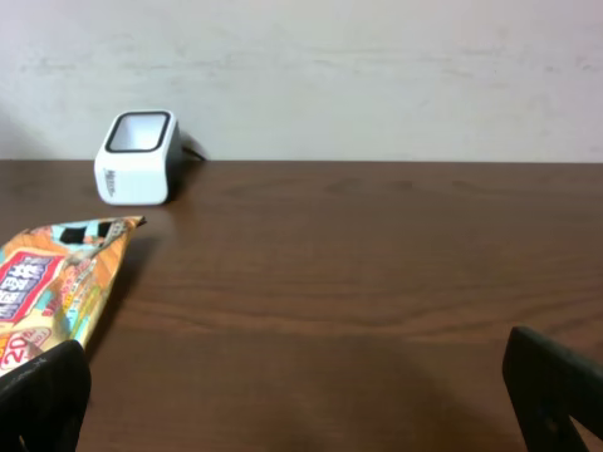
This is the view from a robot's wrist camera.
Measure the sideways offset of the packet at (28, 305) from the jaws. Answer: Approximately 19.4 centimeters to the left.
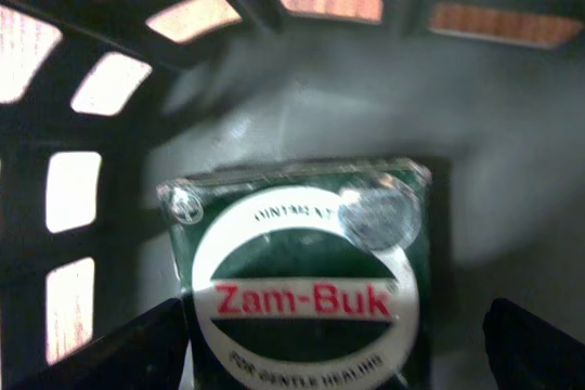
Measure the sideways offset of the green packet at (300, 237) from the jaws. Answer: Approximately 0.7 centimeters to the left.
